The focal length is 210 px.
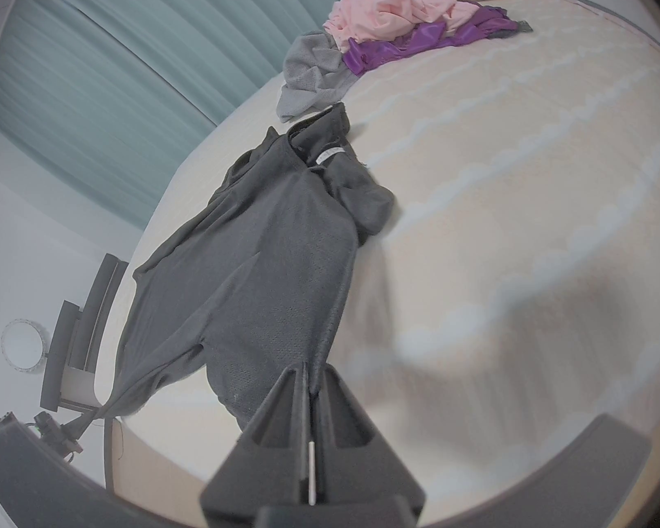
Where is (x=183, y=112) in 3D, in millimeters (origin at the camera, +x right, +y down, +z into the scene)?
(-1035, -1104, 1097)

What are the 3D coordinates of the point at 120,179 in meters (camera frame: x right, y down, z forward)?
(-2.015, -0.815, 1.375)

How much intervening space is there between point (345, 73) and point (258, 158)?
21.9 cm

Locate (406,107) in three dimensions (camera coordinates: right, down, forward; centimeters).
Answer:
(8.6, -16.4, 18.9)

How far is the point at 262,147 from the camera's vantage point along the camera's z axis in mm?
277

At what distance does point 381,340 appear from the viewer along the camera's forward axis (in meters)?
0.115

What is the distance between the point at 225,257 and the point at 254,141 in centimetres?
30.9

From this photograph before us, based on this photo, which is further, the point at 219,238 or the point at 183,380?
the point at 219,238

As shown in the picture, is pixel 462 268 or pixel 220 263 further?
pixel 220 263

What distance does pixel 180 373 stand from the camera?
0.186 metres

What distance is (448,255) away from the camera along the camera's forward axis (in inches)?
4.58

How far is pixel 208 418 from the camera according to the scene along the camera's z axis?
0.151 m

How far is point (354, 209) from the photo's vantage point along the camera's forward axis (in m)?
0.147

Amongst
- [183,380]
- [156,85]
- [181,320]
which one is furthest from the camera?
[156,85]

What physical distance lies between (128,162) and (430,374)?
2.384m

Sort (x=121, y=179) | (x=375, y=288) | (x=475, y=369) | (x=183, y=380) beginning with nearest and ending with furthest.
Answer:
(x=475, y=369)
(x=375, y=288)
(x=183, y=380)
(x=121, y=179)

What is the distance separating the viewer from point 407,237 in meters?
0.135

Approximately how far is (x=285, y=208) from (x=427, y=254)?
12.9 centimetres

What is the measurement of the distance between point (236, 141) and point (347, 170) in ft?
1.609

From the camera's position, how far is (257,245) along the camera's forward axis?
19.0 centimetres

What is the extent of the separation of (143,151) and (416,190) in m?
2.152

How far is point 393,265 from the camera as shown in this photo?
132 mm

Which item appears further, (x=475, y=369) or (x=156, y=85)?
(x=156, y=85)
